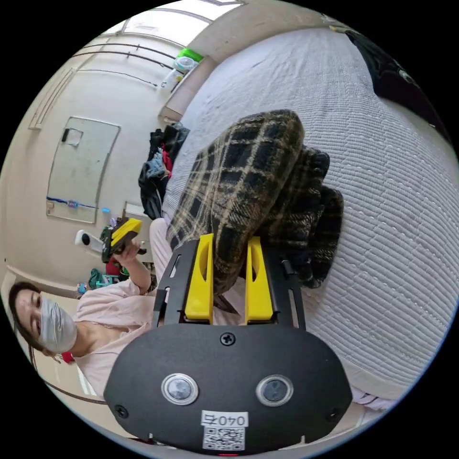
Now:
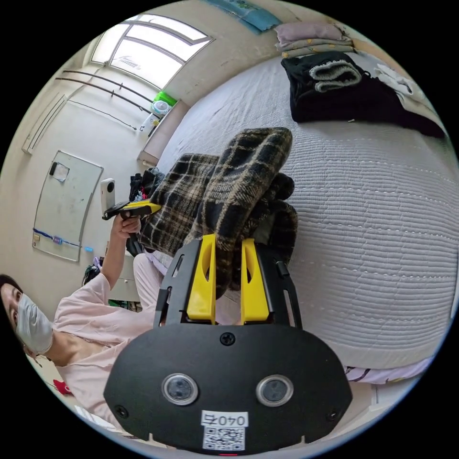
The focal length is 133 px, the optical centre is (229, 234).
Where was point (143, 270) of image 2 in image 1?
[160, 238]
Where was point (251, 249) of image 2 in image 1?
moved
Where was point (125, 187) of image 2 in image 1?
[145, 143]
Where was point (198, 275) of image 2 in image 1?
moved
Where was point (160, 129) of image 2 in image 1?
[184, 84]
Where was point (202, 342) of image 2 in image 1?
on the gripper
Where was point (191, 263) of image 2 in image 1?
moved
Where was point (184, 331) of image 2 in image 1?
on the gripper
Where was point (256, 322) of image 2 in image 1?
on the gripper
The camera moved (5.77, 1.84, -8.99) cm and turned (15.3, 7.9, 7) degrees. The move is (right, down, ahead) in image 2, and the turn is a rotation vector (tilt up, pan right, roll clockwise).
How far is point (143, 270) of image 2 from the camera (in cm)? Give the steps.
Match in image 1: (160, 238)
Lens distortion: too large to triangulate
Depth ~ 59.2 cm
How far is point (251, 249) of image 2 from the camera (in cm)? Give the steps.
Match in image 1: it moved, so can't triangulate
Depth ~ 9.7 cm
